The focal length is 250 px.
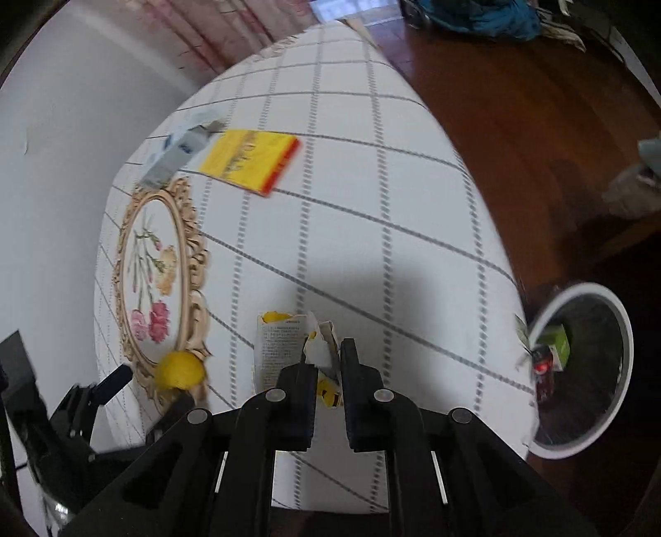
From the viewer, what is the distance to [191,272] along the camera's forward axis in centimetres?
21.1

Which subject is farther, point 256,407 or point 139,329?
point 139,329

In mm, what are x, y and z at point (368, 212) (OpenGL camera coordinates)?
(25, 44, -158)

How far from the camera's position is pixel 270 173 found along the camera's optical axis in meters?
0.180

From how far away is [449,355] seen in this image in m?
0.127

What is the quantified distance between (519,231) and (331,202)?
0.558 metres

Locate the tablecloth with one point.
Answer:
[372,231]

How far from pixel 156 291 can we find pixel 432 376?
26.9 centimetres

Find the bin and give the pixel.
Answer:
[620, 364]

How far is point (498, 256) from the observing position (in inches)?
4.96

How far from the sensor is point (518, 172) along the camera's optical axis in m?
0.492

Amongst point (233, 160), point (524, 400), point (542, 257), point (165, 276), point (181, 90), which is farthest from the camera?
point (181, 90)

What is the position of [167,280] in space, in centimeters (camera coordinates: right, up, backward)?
(-16.6, 0.1, -22.5)

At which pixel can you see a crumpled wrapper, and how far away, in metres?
(281,351), 0.114 metres

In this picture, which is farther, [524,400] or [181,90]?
[181,90]

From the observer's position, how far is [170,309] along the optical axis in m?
0.216

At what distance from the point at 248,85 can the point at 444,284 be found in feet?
1.066

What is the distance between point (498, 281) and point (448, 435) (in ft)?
0.329

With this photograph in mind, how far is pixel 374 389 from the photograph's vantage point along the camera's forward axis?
81 millimetres

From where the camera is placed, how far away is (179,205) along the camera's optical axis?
0.239m
